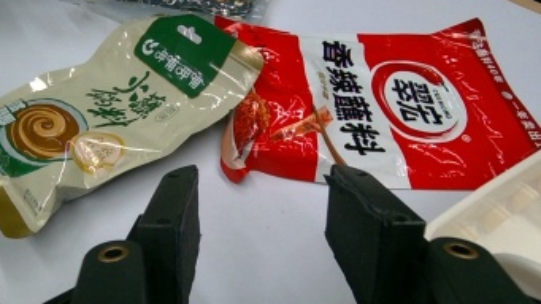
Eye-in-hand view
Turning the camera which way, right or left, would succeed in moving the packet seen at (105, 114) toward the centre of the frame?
left
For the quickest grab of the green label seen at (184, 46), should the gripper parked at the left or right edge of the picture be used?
left
